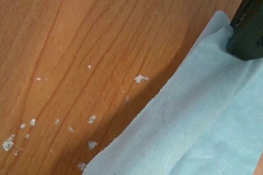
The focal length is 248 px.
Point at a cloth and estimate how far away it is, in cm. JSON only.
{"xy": [208, 158], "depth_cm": 13.0}
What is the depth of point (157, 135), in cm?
12.7
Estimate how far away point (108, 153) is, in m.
0.13
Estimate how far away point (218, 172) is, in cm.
13.0
